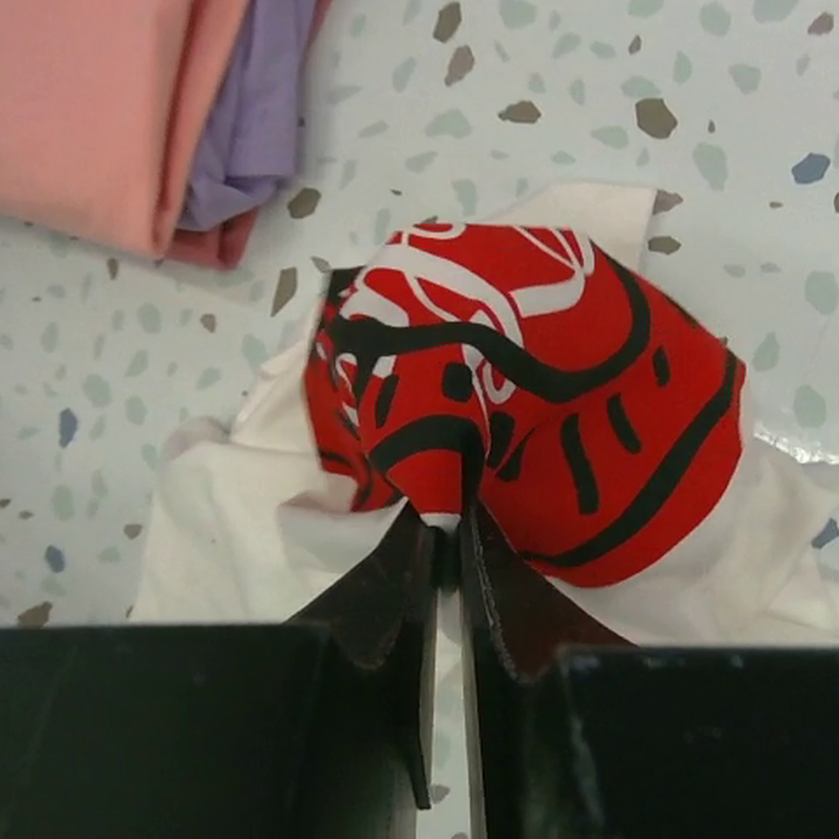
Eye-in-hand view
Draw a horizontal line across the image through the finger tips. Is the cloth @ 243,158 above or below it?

The cloth @ 243,158 appears above the finger tips in the image.

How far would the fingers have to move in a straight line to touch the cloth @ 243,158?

The distance from the fingertips to the cloth @ 243,158 is 9.5 inches.

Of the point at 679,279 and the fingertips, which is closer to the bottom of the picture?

The fingertips are nearer the bottom of the picture than the point at 679,279.

